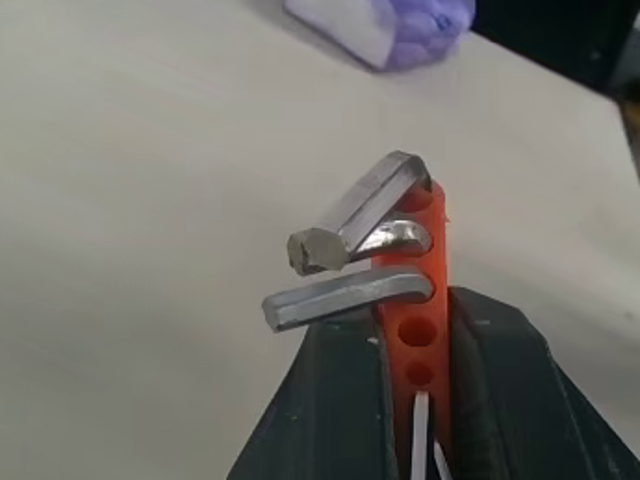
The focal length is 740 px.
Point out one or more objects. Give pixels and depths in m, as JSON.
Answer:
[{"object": "holder", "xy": [418, 354], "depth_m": 0.084}]

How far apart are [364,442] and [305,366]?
0.042 ft

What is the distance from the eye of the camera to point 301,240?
8.2cm

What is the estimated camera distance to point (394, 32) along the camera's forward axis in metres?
0.465

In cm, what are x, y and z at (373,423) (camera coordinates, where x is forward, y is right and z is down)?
(6.5, 0.5, 1.6)

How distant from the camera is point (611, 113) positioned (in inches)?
26.40

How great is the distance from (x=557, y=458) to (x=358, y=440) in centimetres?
1.8

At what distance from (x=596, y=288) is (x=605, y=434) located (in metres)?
0.327

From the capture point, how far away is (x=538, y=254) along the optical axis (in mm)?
376

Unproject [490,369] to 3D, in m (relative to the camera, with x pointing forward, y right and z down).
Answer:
(0.072, 0.017, 0.013)

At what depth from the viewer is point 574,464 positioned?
0.063 m

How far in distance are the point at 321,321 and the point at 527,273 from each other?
292 mm

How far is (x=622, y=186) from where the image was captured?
51.3 centimetres

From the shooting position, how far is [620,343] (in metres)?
0.340

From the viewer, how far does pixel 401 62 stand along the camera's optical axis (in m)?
0.485
